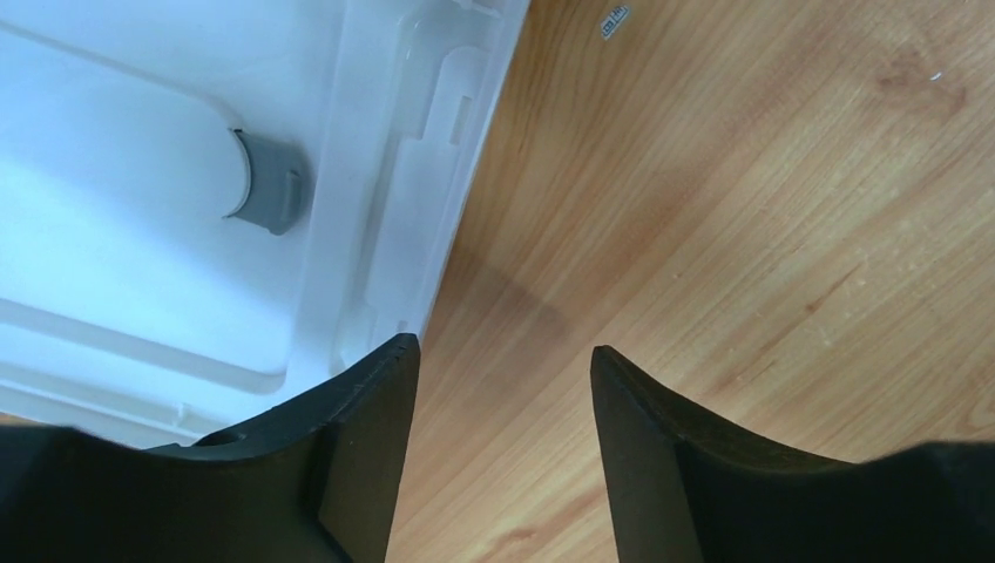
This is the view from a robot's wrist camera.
the white tray at (x=352, y=176) left or right of hand - left
camera depth of the white tray at (x=352, y=176) - 148 millimeters
